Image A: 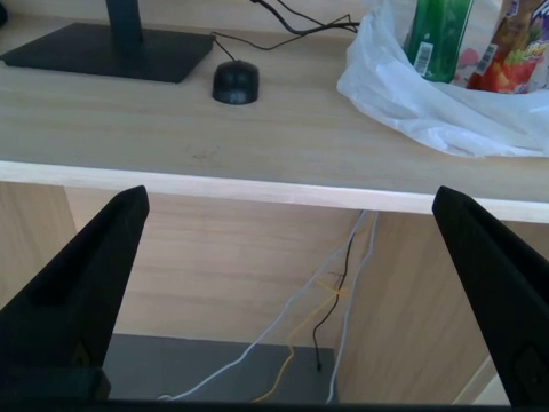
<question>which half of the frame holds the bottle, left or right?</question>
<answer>right</answer>
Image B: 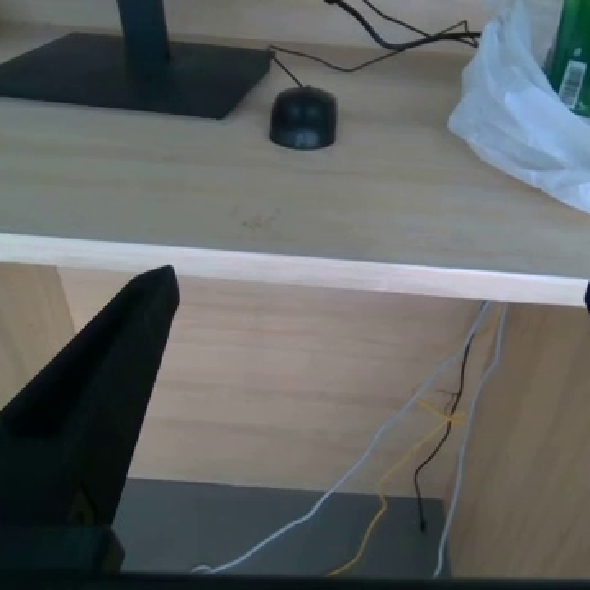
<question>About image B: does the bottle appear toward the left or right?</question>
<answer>right</answer>
